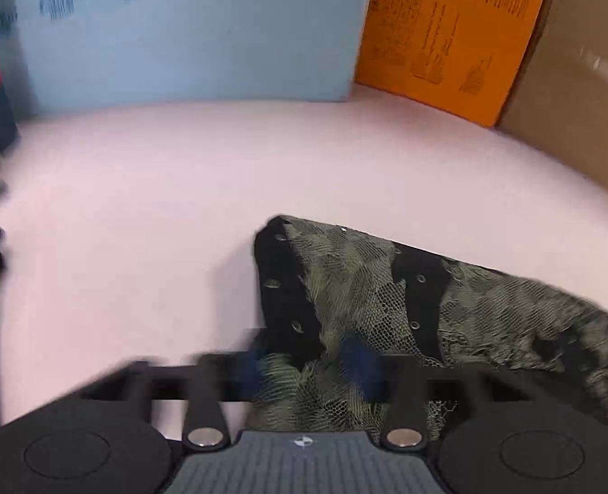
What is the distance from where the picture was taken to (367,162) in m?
0.28

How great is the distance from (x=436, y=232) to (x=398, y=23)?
24.4 cm

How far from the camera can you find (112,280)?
0.571ft

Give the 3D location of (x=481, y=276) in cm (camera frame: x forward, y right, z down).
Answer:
(19.5, 11.3, 1.7)

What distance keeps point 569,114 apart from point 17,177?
587 millimetres

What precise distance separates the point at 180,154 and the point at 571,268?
1.150ft

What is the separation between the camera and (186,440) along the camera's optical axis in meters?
0.06

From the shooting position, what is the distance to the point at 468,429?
0.06m

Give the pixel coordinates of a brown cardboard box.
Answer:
[589, 79]

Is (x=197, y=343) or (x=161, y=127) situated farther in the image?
(x=161, y=127)

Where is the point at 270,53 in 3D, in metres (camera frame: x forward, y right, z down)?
(0.285, -0.032, -0.183)

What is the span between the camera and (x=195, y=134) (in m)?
0.27

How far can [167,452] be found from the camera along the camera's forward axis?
5.4cm

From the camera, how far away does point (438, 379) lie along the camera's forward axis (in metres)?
0.08

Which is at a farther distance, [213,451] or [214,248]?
[214,248]

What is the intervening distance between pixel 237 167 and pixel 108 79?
19.4 cm

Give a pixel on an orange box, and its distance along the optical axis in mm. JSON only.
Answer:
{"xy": [444, 30], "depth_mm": 291}

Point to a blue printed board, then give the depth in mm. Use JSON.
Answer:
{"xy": [186, 39], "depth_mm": 263}

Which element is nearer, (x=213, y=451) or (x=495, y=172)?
(x=213, y=451)

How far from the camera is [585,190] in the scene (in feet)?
1.09
